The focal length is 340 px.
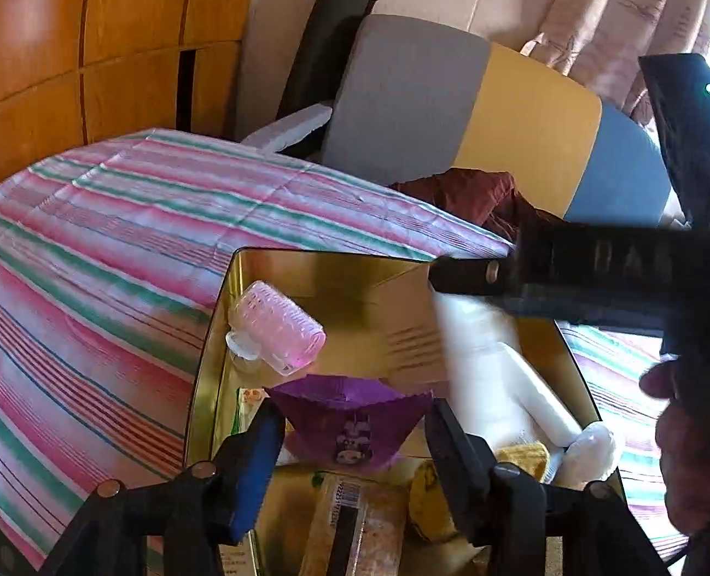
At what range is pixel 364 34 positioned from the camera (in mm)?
777

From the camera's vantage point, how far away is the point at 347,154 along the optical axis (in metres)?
0.94

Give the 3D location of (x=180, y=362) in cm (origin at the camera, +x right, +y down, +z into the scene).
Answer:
(-13.0, 5.3, 22.2)

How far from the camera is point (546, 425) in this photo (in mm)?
186

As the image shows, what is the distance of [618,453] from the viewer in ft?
0.52

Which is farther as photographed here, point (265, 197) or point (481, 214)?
point (481, 214)

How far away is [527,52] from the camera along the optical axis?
32.00 inches

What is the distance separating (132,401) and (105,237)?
218 millimetres

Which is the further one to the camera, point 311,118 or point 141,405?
point 311,118

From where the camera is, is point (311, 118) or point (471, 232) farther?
point (311, 118)

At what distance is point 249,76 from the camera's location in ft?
3.66

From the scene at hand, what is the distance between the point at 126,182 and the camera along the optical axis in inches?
15.26

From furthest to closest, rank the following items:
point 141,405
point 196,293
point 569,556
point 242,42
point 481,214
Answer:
1. point 242,42
2. point 481,214
3. point 196,293
4. point 141,405
5. point 569,556

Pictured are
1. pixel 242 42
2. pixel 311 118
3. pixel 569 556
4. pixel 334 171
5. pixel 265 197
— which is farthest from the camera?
pixel 242 42

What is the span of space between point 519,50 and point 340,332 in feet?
3.81

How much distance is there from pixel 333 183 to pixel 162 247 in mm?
256

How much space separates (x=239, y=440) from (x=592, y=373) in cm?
38.0

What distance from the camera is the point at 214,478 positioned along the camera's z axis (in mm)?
69

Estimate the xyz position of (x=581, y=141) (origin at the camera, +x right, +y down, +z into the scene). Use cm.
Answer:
(65.6, -44.3, 75.2)

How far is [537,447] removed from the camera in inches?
5.77

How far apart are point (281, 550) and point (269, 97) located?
4.607 feet

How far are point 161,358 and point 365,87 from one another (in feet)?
2.95

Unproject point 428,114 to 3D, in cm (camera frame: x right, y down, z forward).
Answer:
(20.3, -48.9, 83.7)
